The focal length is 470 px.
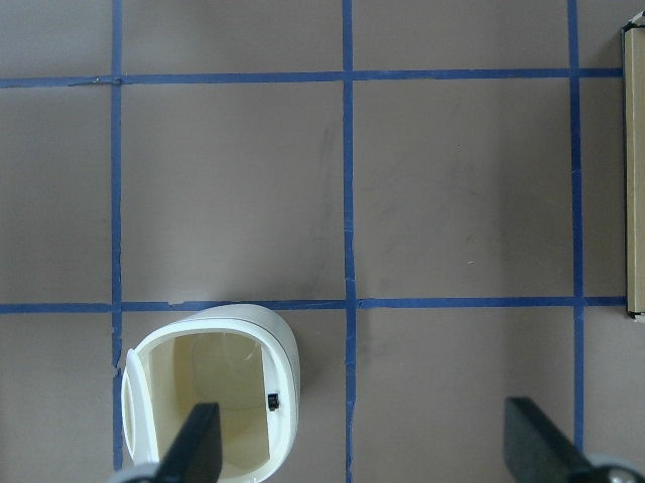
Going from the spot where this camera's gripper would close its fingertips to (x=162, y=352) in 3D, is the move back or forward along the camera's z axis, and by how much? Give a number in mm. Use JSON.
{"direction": "forward", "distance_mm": 244}

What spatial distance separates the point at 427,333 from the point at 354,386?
0.10 meters

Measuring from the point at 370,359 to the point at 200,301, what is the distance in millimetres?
189

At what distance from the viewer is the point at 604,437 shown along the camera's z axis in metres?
0.49

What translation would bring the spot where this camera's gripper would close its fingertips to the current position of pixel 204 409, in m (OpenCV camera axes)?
(-0.048, -0.009, -0.021)

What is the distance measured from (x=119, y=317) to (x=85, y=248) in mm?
81

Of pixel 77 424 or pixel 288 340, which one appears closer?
pixel 288 340

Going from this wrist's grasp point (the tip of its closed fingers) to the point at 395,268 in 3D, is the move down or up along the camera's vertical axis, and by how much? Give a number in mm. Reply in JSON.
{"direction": "up", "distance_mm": 29}

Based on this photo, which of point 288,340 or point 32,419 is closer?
point 288,340

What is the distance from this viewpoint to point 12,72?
487 mm

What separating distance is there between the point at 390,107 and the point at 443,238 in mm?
149

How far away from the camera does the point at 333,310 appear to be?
1.602 feet

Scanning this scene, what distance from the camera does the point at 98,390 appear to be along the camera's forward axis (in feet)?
1.61

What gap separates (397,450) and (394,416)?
36 millimetres

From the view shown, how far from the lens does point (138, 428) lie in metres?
0.35

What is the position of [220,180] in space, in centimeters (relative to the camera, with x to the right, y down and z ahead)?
(-11.3, -6.1, 48.7)

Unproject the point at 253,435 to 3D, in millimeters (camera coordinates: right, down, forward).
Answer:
(-71, 186, 439)

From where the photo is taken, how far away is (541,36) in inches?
19.05

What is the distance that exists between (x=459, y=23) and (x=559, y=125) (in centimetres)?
14.9

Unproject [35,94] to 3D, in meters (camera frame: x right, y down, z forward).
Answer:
(-0.307, -0.152, 0.486)

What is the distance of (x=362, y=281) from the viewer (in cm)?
48.8

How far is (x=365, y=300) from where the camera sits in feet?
1.60

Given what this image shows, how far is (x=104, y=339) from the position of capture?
49.0cm

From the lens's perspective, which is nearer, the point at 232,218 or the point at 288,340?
the point at 288,340

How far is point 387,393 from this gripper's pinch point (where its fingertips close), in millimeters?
349
